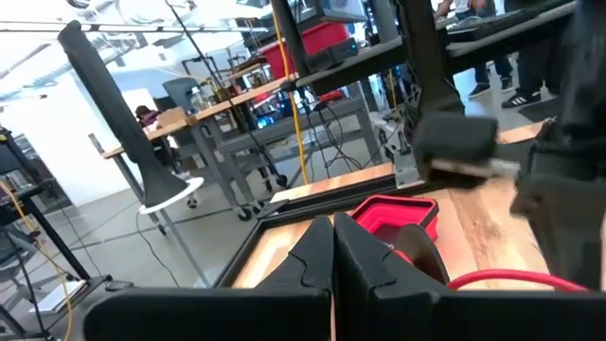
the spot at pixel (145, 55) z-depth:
4.68 m
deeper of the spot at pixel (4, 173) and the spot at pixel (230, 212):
the spot at pixel (230, 212)
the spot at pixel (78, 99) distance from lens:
4.64 m
